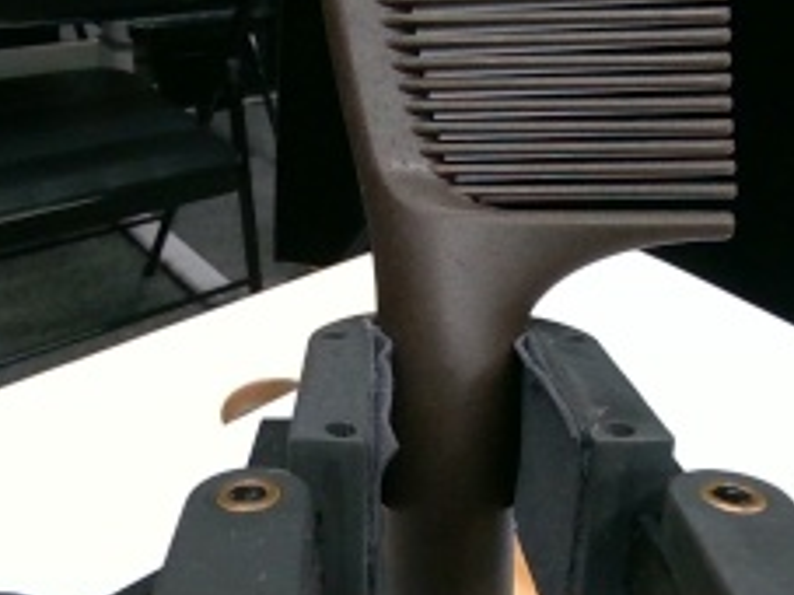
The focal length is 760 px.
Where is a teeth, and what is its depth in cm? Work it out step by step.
Location: (561, 57)
Edge pixels: (400, 85), (729, 85)
Apparent size = 729 - 400 = 329 px
Physical size ≈ 4.3 cm
Depth = focal length × physical size / apparent size = 760 × 4.3 / 329 = 9.9 cm
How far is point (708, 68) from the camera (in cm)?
9.9
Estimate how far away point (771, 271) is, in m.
1.002
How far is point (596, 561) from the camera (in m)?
0.082
